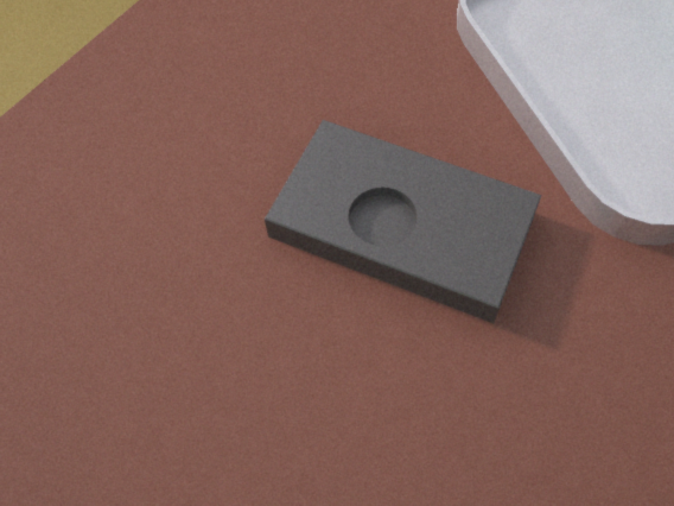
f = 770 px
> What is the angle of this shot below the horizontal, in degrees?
61 degrees
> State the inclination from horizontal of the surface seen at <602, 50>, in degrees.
0 degrees
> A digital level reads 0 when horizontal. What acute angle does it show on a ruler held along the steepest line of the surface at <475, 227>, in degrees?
0 degrees
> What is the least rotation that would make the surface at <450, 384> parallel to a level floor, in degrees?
0 degrees
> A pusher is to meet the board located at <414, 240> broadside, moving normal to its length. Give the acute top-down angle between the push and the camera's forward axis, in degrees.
25 degrees
